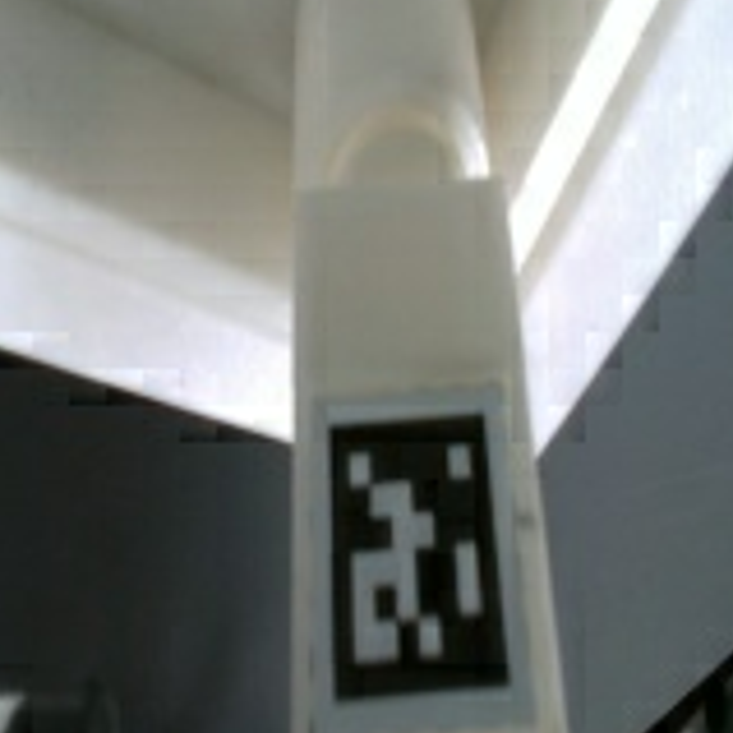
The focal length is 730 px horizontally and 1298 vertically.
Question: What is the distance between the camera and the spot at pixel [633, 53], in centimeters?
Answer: 10.8 cm

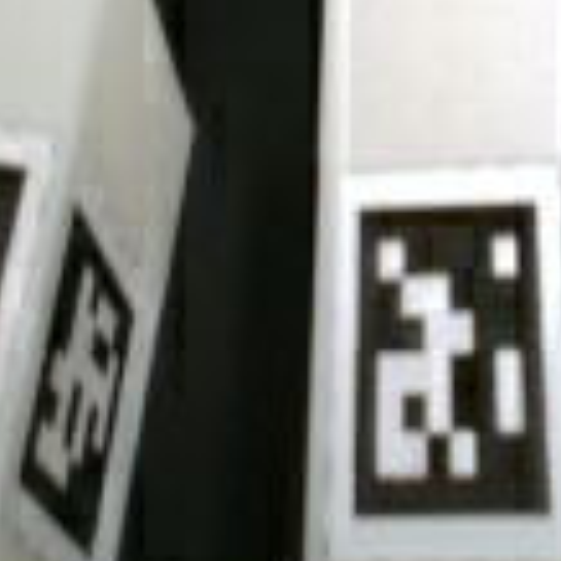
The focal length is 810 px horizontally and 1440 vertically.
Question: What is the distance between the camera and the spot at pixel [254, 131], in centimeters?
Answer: 12.7 cm

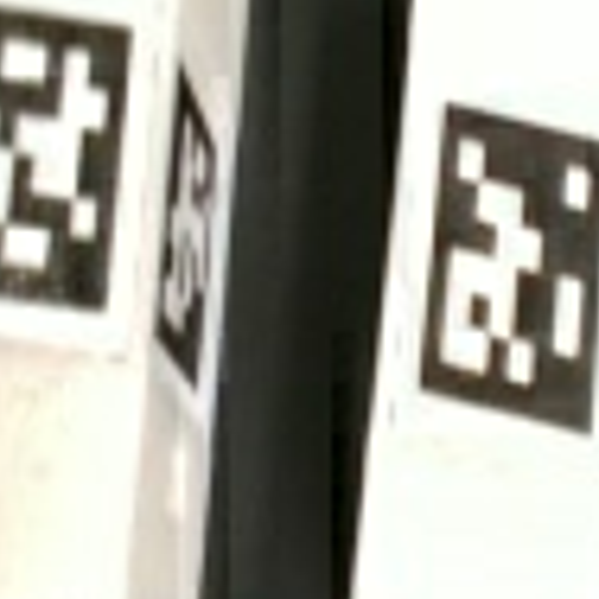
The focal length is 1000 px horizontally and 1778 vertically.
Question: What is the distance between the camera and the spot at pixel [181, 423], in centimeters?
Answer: 13.1 cm

